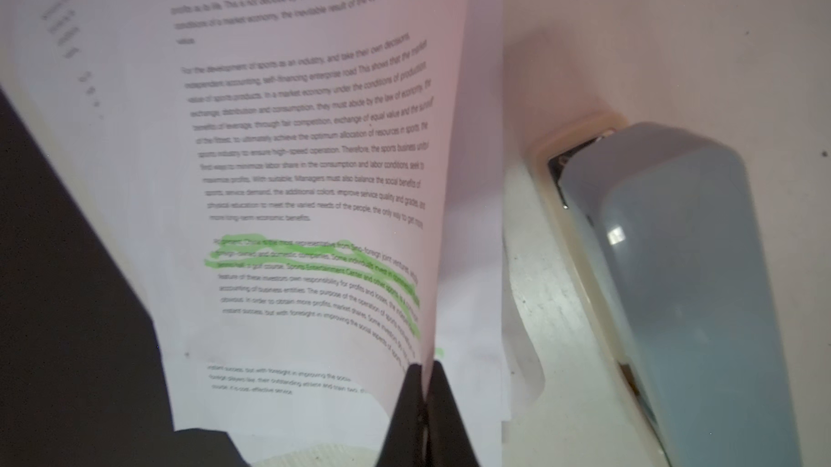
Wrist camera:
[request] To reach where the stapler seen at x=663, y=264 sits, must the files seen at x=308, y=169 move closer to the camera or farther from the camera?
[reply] closer
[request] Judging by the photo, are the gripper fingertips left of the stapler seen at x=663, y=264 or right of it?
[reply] left
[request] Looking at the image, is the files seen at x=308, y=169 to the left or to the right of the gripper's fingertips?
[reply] left
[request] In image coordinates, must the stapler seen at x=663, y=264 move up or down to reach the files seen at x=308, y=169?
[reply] up
